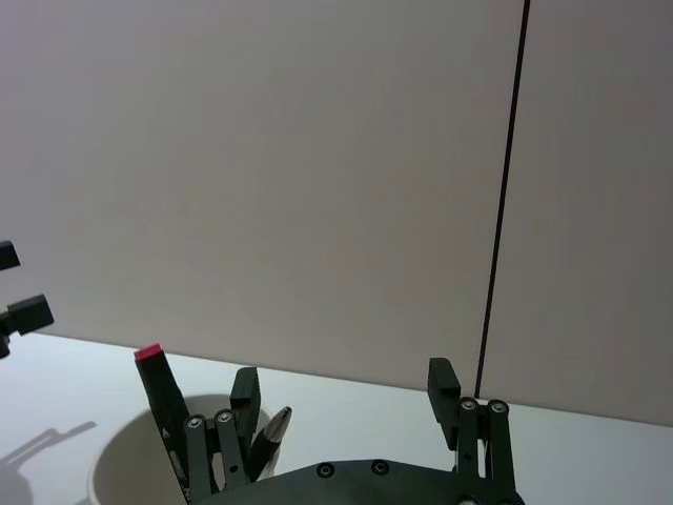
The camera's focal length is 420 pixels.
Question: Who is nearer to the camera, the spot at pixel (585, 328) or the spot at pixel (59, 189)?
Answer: The spot at pixel (585, 328) is in front.

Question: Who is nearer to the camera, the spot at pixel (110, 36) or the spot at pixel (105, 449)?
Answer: The spot at pixel (105, 449) is in front.

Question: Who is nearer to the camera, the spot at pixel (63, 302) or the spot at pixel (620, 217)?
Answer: The spot at pixel (620, 217) is in front.

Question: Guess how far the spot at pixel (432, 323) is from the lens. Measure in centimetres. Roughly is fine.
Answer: About 40 centimeters.

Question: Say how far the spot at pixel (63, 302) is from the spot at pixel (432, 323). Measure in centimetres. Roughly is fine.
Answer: About 44 centimeters, straight-line.

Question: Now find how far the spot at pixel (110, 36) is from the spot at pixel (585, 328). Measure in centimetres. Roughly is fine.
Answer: roughly 51 centimeters

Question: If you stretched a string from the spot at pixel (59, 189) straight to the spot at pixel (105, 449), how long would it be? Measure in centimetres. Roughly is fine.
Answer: I get 34 centimeters.

